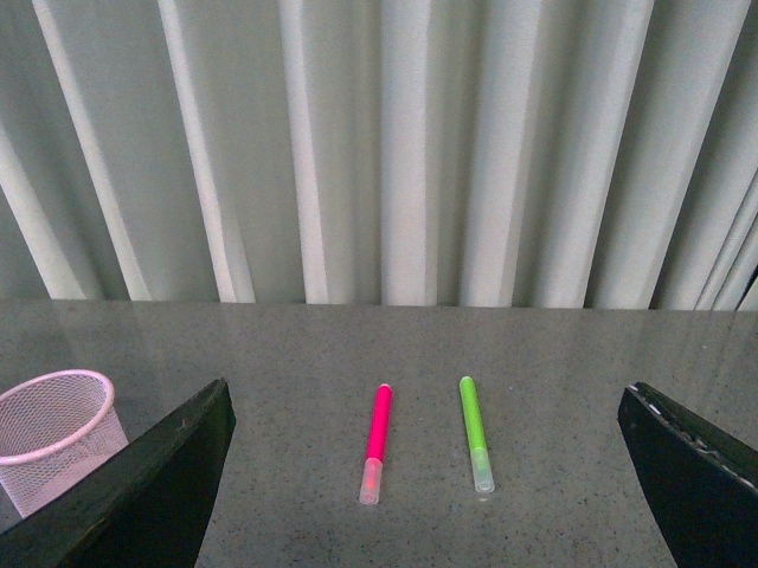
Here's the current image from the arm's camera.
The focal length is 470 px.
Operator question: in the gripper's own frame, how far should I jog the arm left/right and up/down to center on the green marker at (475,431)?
3.1 inches right, 10.2 inches down
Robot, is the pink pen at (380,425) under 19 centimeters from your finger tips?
No
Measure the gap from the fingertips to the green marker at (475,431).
14.0 inches
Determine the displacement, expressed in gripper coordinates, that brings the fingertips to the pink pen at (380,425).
0.3 inches left, 10.2 inches down, 9.4 inches forward
